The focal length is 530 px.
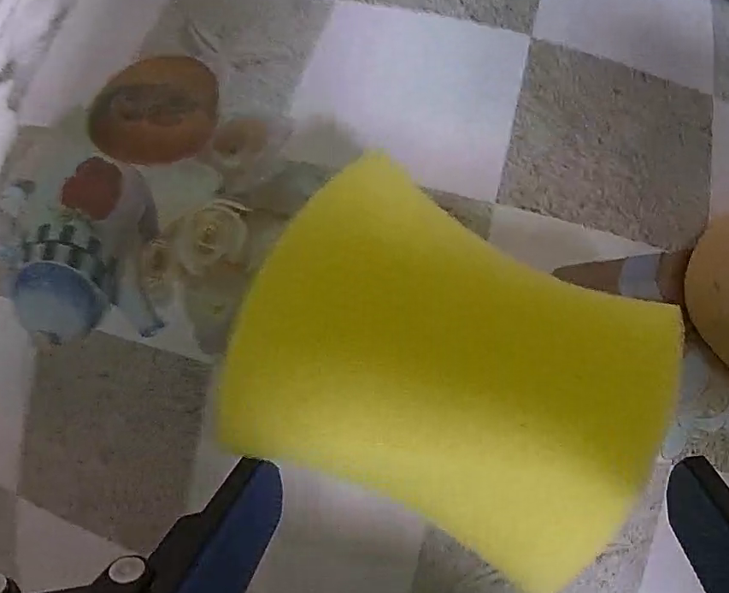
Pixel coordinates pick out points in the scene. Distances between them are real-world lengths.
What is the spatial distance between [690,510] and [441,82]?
134 millimetres

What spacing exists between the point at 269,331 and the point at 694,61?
16.3cm

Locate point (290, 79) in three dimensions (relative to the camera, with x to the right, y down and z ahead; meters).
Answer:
(-0.026, -0.067, 0.154)

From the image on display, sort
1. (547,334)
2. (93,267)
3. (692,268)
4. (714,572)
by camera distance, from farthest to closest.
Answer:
(93,267)
(692,268)
(547,334)
(714,572)

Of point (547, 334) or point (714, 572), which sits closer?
point (714, 572)

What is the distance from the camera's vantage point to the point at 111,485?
13.9 centimetres

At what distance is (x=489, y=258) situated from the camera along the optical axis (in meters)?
0.11

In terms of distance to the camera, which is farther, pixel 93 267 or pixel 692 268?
pixel 93 267

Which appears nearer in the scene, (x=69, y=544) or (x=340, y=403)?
(x=340, y=403)

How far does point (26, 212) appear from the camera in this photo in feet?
0.52

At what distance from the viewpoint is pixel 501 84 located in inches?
5.80

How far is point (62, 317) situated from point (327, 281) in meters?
0.10

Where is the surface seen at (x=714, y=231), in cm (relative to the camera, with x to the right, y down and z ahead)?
(9.8, -2.0, 12.3)

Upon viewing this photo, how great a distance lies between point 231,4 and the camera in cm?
16.3

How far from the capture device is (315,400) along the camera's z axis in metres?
0.11

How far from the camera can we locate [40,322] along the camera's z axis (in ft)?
0.49

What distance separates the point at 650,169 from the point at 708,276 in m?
0.04

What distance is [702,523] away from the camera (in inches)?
3.14

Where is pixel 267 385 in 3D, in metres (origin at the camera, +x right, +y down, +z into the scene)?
(-0.021, 0.019, 0.110)

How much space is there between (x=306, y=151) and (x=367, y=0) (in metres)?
0.06

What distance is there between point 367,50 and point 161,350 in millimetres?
109

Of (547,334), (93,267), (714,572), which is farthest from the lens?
(93,267)

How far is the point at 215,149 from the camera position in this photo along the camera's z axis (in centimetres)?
15.3
